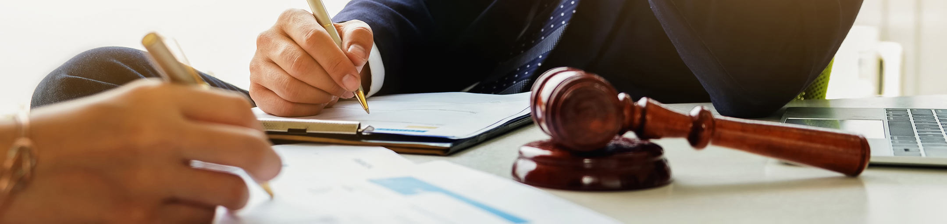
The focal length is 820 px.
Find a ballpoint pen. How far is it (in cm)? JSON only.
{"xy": [179, 76], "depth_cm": 48.2}
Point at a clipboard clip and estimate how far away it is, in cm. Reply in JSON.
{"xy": [314, 126], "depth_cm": 73.6}
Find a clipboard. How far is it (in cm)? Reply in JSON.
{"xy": [415, 133], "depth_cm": 71.8}
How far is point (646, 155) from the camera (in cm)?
55.3
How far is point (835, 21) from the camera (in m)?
0.796
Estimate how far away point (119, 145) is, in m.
0.451
